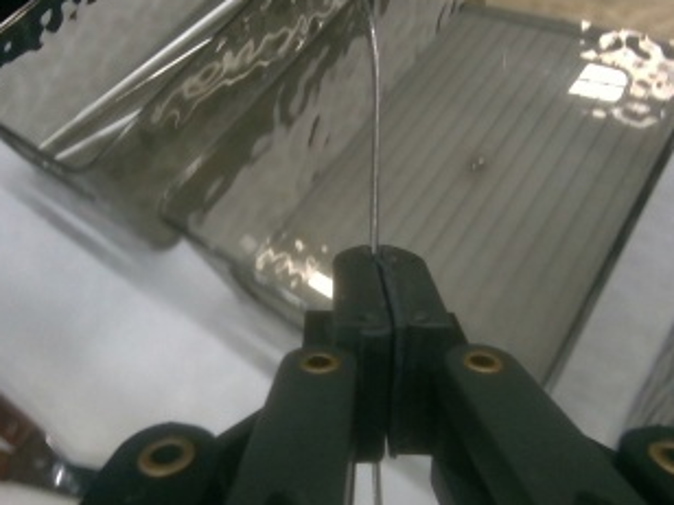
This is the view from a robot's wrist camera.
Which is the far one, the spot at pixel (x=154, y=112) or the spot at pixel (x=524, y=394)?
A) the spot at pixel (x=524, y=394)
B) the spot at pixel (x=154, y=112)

B

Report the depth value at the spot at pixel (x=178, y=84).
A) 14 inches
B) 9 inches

B

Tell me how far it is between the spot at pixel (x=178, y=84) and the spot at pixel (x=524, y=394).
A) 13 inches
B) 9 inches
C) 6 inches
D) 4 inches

B

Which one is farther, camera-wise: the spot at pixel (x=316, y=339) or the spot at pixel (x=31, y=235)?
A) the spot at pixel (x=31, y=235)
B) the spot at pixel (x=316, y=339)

A

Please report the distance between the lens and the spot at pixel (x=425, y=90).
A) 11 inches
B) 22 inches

A

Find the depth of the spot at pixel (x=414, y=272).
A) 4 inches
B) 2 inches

A

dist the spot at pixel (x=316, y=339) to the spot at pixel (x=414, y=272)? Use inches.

1 inch

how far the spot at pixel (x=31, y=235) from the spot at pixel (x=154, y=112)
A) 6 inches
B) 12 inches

A

